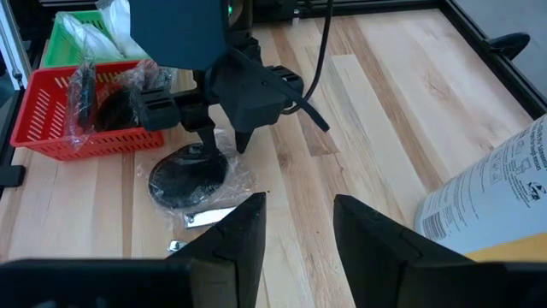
In the plane at right angles to the fingers, the tool must move to align with the green tray located at column 63, row 55 by 0.30 m left and 0.05 m up.
The forward offset of the green tray located at column 63, row 55 from the gripper's fingertips along the gripper's axis is 0.30 m.
